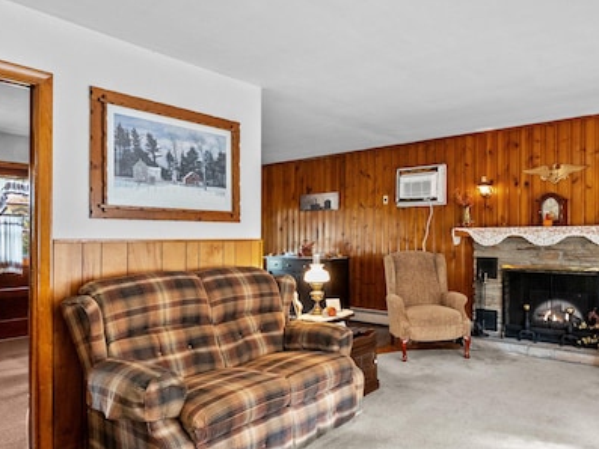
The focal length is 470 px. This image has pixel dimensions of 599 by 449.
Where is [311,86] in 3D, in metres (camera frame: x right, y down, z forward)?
(0.12, -1.15, 4.06)

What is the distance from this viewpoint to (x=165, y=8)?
2746 mm

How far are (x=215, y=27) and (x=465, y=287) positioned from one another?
4.19m

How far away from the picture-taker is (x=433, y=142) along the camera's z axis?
6.10m

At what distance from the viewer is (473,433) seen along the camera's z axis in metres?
2.79

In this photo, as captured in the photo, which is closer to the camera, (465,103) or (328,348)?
(328,348)

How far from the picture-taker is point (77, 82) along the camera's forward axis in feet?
9.73

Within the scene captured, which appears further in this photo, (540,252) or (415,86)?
(540,252)

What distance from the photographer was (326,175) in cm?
731

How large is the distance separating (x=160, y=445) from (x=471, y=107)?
4.04 metres

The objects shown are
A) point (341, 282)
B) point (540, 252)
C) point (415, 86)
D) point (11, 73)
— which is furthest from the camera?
point (341, 282)

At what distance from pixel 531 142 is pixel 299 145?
116 inches

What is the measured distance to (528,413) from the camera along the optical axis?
308cm

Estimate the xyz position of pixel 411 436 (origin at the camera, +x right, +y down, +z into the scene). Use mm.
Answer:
(689, 1305, 2774)

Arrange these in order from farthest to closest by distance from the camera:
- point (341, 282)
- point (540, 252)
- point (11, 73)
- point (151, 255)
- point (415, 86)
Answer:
point (341, 282) > point (540, 252) > point (415, 86) > point (151, 255) > point (11, 73)

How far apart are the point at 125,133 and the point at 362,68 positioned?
1753 millimetres

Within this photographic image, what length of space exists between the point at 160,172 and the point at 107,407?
1622mm

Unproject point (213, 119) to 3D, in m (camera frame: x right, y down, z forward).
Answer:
(-0.63, -0.78, 3.66)

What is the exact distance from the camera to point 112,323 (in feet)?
8.40

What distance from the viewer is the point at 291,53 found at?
334 centimetres

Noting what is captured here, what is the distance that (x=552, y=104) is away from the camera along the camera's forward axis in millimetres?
4415

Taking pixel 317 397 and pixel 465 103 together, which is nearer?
pixel 317 397

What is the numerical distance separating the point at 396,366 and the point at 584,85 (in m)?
2.97
